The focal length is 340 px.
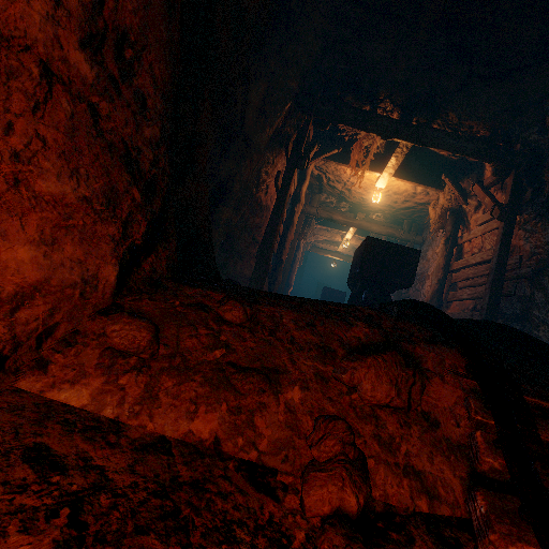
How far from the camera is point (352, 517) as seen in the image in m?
1.20

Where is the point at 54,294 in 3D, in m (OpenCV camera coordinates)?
(-0.95, 0.09, 1.56)

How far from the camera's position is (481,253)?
7.12 meters

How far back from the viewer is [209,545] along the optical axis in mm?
1049

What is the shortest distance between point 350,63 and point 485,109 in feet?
8.58

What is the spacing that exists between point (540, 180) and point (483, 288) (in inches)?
87.8

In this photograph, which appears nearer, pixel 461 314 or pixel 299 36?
pixel 299 36

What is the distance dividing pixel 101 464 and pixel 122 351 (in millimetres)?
462

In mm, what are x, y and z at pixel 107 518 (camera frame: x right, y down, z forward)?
(-492, 728, 1064)

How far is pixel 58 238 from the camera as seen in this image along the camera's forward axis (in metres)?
1.53

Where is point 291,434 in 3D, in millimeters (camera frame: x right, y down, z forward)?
(74, 668, 1431)

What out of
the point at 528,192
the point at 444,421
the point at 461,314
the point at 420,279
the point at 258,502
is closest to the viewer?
the point at 258,502

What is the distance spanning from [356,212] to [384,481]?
13.0 m

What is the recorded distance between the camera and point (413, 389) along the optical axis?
4.75 ft

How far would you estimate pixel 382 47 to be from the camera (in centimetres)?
557

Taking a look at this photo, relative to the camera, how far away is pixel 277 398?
1503 mm

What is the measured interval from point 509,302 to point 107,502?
760 centimetres

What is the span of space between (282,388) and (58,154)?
1380 mm

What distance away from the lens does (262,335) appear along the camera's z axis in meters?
1.72

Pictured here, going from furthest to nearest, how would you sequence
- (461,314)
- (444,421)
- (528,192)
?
(461,314) > (528,192) > (444,421)

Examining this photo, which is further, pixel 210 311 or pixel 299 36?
pixel 299 36

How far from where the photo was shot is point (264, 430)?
4.74 ft

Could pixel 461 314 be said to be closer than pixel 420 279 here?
Yes
